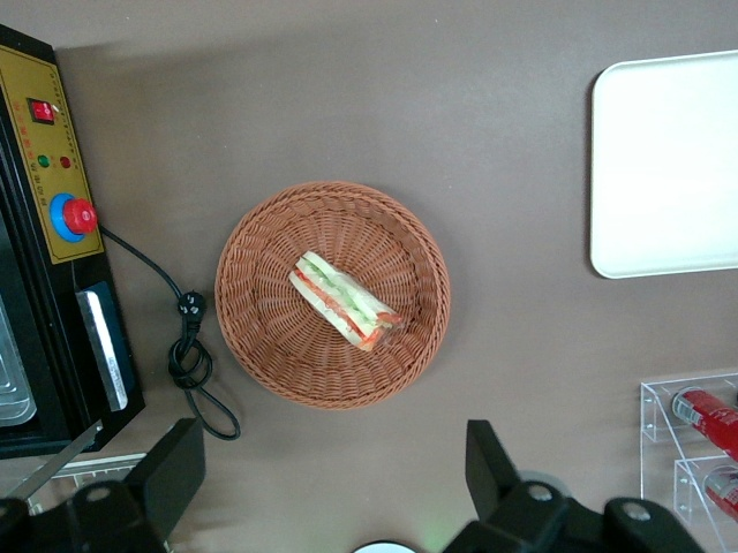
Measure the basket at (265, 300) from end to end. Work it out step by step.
Actual size ≈ 29.2 cm
Edges: (215, 296), (450, 296)
Apparent size = 450 - 215 = 235 px
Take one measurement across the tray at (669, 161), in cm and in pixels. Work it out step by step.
Actual size ≈ 26.6 cm
Edges: (663, 58), (663, 274)
Apparent size = 274 - 58 = 216 px
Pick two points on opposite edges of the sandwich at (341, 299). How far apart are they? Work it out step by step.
Actual size ≈ 5.6 cm
Edges: (326, 320), (356, 282)
Apparent size = sqrt((356 - 326)^2 + (320 - 282)^2) = 48 px
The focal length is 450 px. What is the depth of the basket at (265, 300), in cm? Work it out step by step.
Depth = focal length * actual size / apparent size = 450 * 29.2 / 235 = 55.9 cm
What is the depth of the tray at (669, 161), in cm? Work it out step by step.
Depth = focal length * actual size / apparent size = 450 * 26.6 / 216 = 55.4 cm
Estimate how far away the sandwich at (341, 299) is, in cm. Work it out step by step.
Depth = focal length * actual size / apparent size = 450 * 5.6 / 48 = 52.5 cm
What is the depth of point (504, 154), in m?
0.563
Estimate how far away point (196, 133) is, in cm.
56.5
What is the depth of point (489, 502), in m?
0.118
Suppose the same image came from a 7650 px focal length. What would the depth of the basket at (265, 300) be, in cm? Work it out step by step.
Depth = focal length * actual size / apparent size = 7650 * 29.2 / 235 = 950.6 cm
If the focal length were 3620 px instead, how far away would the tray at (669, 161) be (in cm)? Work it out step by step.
Depth = focal length * actual size / apparent size = 3620 * 26.6 / 216 = 445.8 cm
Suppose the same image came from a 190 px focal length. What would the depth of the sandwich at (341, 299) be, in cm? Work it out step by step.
Depth = focal length * actual size / apparent size = 190 * 5.6 / 48 = 22.2 cm
